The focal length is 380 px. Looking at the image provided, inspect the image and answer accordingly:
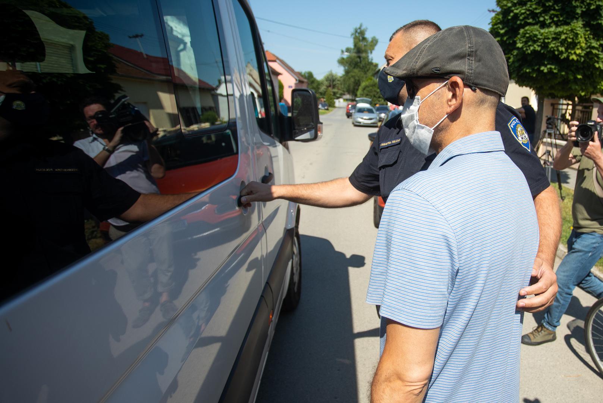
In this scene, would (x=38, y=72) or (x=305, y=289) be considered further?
(x=305, y=289)

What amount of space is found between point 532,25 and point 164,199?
323 inches

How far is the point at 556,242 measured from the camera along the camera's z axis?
1.73 m

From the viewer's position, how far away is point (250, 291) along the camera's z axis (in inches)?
73.2

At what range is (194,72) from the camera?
1652 mm

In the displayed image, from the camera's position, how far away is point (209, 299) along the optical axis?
133cm

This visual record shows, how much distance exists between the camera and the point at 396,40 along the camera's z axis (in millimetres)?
2152

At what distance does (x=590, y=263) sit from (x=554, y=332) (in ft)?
2.23

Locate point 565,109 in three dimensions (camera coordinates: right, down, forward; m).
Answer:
(8.02, -2.79, 11.45)

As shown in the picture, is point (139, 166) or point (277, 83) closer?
point (139, 166)

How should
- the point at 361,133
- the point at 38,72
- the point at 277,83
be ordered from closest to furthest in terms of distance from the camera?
the point at 38,72 → the point at 361,133 → the point at 277,83

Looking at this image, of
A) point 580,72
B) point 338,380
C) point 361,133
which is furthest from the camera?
point 361,133

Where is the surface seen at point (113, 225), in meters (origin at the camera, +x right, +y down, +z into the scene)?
(-0.48, 0.06, 0.97)

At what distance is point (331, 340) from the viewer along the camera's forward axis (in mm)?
3268

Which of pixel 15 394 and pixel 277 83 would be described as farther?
pixel 277 83

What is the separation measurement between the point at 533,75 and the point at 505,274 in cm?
785

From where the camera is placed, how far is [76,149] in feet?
2.98

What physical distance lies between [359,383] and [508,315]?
6.45 feet

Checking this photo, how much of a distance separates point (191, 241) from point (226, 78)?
101cm

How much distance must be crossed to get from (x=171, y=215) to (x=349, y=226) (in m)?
5.22

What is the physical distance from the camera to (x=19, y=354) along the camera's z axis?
2.01ft

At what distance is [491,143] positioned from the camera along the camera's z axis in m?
1.03

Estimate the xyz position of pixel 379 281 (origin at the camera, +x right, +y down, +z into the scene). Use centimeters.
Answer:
(22, 22, 105)
